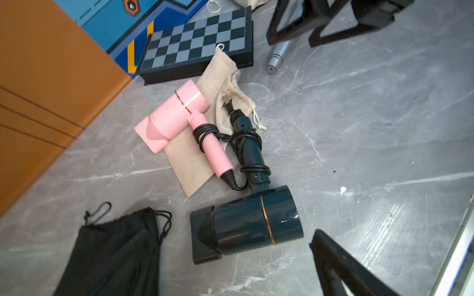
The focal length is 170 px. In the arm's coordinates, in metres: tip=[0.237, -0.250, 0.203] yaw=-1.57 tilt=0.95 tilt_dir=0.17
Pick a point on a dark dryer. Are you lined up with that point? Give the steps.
Dark dryer: at (251, 220)
Going straight down, the gripper lands at: (256, 236)
Offset right in the image ≈ -0.006 m
Offset up in the image ≈ 0.017 m
Image right, in the arm's axes = (cos(yaw), sin(yaw)) = (cos(-1.57), sin(-1.57)) = (0.001, -1.000)
Image up, in the arm's axes = (-sin(yaw), cos(yaw)) = (1.000, 0.001)
Move = offset right × image right + offset up × image up = -0.006 × (0.001, -1.000) + 0.017 × (1.000, 0.001) = (0.017, 0.006) m
Goal = tip + move = (0.237, -0.250) + (0.017, 0.006) = (0.254, -0.244) m
Distance to move = √(0.017² + 0.006²) = 0.018 m
Lined up (within 0.02 m)? 0.018 < 0.02, so yes
